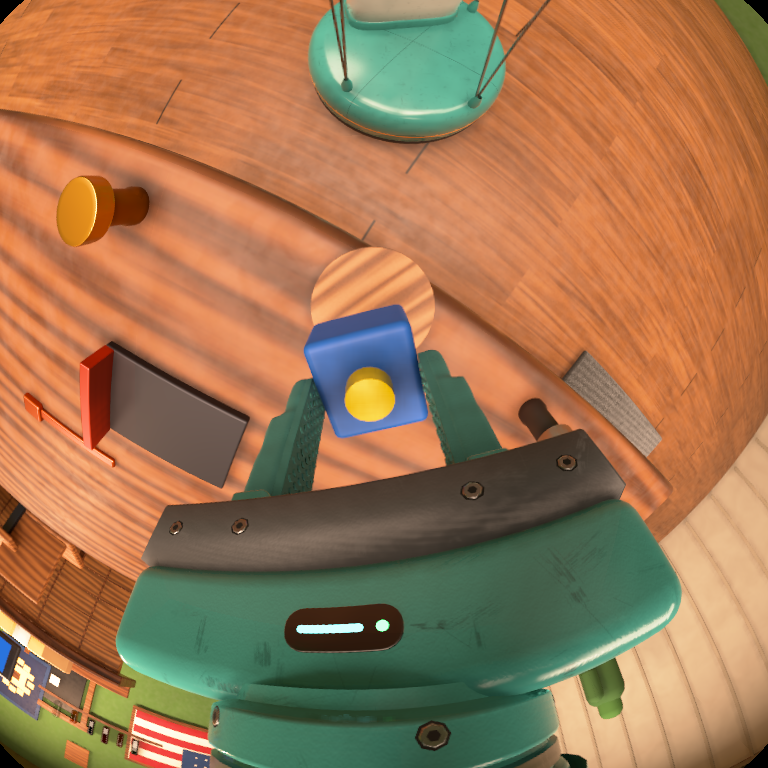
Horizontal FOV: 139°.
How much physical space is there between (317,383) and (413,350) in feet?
0.154

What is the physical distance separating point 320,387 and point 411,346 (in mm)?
46

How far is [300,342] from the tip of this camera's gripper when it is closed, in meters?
0.134

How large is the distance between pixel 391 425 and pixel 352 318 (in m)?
0.057

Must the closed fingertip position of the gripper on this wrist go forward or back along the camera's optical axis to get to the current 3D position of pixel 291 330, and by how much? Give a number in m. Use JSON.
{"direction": "forward", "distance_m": 0.106}

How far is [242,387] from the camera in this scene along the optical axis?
0.926ft

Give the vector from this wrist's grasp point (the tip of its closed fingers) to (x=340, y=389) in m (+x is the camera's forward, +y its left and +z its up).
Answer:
(-0.005, 0.013, -0.003)

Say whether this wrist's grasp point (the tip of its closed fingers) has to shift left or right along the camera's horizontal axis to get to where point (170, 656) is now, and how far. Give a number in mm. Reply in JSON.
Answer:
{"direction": "left", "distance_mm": 31}

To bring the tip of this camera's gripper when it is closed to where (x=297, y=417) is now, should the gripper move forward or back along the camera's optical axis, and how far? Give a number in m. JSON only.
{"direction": "back", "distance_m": 0.032}

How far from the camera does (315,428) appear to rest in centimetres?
13.3

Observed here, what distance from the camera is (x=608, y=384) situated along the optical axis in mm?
1193

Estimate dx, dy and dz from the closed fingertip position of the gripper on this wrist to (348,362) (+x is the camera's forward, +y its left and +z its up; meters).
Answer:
(-0.012, 0.009, 0.009)

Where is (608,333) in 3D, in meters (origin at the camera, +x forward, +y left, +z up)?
(1.102, -0.953, 0.214)

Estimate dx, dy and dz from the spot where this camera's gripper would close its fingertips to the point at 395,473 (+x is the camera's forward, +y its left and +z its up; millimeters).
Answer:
(193, -20, -101)

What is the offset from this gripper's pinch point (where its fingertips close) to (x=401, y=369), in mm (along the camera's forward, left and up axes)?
(-8, -15, 6)

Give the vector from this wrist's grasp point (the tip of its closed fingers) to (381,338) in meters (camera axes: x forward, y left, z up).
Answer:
(-0.016, -0.006, 0.019)

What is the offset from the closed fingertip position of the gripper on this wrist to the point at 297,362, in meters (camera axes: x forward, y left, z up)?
(0.121, 0.069, 0.018)

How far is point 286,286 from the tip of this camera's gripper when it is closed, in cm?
13.7

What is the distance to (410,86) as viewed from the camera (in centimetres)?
53.1

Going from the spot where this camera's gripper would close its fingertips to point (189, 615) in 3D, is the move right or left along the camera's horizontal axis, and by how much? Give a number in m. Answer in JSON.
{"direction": "left", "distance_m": 0.030}
